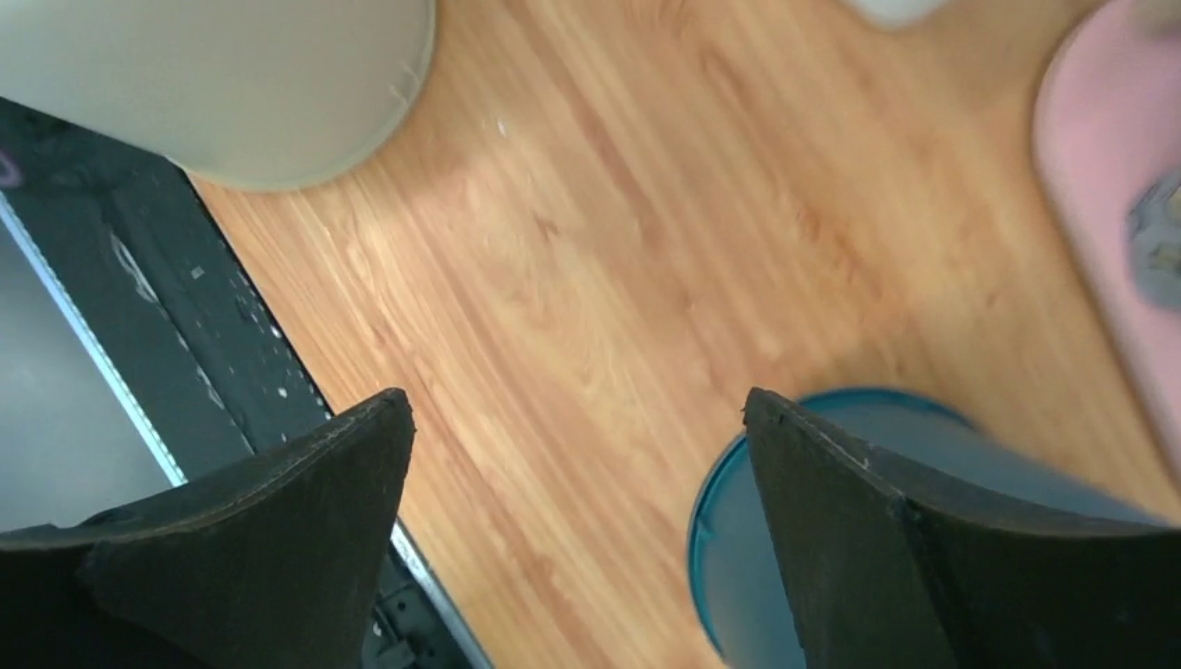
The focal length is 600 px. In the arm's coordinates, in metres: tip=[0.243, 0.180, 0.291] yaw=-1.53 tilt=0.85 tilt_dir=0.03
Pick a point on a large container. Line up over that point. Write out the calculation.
Large container: pixel (896, 418)
Where the gripper would land: (577, 345)
Error right in the picture ≈ 0.210 m
Error up in the picture ≈ -0.050 m
Picture right, in the arm's axes = (cos(yaw), sin(yaw)) = (cos(-1.53), sin(-1.53)) = (0.041, -0.999)
Picture up, in the arm's axes = (-sin(yaw), cos(yaw)) = (0.999, 0.041)
Move = error right × picture right + error up × picture up = 0.210 × (0.041, -0.999) + (-0.050) × (0.999, 0.041) = (-0.041, -0.212) m
New position = tip + move = (0.243, 0.180) + (-0.041, -0.212) = (0.202, -0.032) m
Distance to move = √((-0.041)² + (-0.212)²) = 0.216 m
Lined up before moving (within 0.02 m)? 0.216 ≥ 0.02, so no
